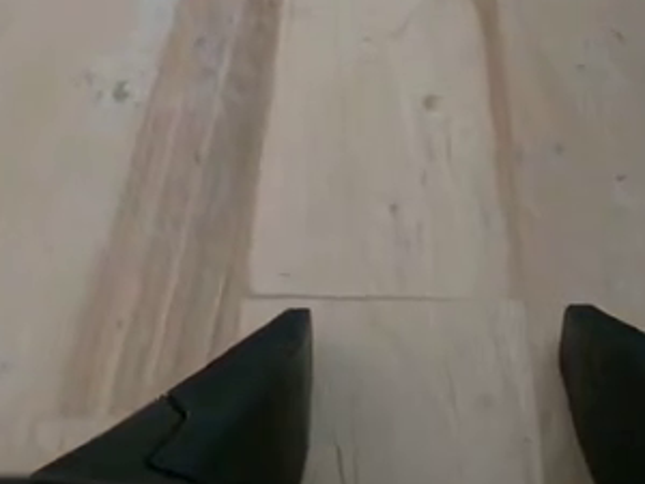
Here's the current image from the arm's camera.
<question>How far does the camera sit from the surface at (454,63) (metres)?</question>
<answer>0.151</answer>
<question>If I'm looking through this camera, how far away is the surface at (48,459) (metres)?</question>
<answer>0.115</answer>
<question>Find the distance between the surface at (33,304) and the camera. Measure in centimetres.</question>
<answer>13.0</answer>
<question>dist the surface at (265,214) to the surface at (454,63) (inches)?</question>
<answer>2.2</answer>
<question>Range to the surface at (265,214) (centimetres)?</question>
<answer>13.5</answer>
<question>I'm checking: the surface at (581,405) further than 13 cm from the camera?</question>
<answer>no</answer>
